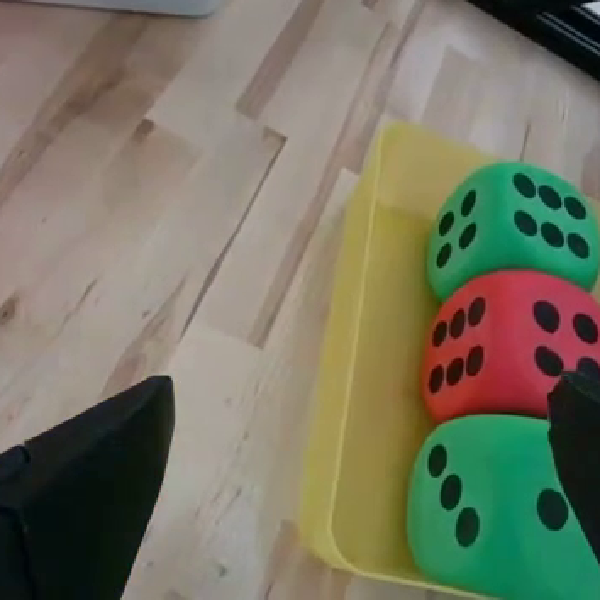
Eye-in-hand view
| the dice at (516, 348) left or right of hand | Right |
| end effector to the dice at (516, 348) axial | 0.150 m |
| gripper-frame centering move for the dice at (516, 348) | 0.092 m right; 0.059 m down |
